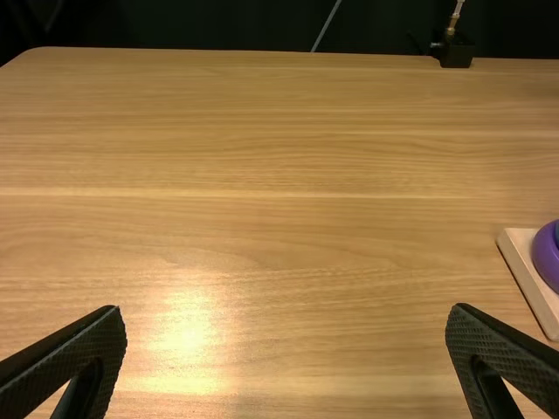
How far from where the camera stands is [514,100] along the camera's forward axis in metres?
0.461

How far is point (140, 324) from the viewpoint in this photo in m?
0.218

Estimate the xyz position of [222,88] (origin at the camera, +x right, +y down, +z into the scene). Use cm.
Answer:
(-8.1, -16.2, 46.1)

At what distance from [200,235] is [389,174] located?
0.191 m

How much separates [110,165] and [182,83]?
0.190m

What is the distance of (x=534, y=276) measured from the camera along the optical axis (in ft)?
0.754

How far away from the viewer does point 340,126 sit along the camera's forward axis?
400mm

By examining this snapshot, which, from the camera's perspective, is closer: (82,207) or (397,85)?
(82,207)

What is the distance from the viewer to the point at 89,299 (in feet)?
0.753

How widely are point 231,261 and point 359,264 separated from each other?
0.096 meters

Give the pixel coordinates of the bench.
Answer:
(262,158)

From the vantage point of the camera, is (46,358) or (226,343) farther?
(226,343)

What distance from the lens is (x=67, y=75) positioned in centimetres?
48.0

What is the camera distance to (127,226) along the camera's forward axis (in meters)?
0.278

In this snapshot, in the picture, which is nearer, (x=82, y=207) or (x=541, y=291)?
(x=541, y=291)

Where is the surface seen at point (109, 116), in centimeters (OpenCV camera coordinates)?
(-20.5, -10.8, 40.2)

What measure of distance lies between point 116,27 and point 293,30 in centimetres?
31.1

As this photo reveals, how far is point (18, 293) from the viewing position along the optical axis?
231 mm
